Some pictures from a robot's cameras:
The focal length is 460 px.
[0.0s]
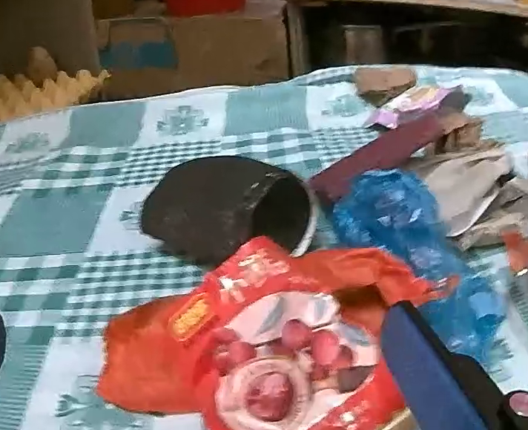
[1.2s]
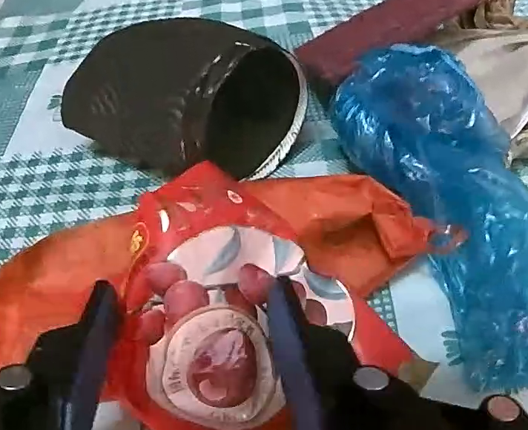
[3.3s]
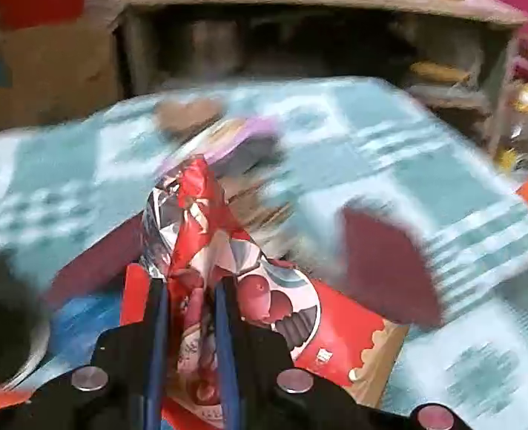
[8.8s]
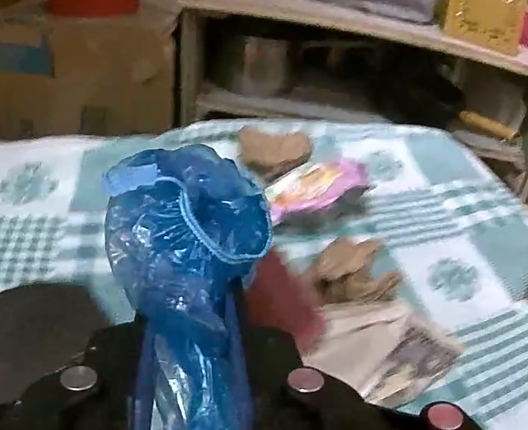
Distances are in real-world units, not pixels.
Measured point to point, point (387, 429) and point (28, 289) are 19.0 centimeters apart.
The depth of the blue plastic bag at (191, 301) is 10.9 centimeters.
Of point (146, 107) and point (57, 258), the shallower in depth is point (57, 258).
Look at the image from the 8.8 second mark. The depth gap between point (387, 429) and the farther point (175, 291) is 3.7 centimeters.
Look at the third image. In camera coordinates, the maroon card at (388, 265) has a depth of 26.2 centimeters.
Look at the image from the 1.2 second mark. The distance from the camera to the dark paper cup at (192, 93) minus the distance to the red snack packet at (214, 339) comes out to 3.8 centimeters.
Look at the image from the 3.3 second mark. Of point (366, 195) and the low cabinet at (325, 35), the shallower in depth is point (366, 195).
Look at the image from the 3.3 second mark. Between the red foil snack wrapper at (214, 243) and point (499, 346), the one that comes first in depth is the red foil snack wrapper at (214, 243).
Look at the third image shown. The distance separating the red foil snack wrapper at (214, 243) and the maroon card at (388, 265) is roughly 16.2 centimeters.
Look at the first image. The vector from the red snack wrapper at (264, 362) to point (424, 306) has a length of 6.8 centimeters.
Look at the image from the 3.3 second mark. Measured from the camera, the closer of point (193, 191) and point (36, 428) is point (36, 428).
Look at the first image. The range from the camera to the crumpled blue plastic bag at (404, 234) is 20.0 centimeters.
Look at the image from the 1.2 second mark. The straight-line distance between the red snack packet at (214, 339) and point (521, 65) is 16.9 centimeters.
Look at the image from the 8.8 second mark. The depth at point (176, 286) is 10.9 centimeters.
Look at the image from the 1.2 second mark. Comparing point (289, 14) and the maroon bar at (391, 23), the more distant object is point (289, 14).
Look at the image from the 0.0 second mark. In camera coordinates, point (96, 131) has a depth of 40.9 centimeters.
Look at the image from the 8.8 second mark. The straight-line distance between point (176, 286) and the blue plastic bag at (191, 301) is 0.5 centimeters.
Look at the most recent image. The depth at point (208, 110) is 84.0 centimeters.
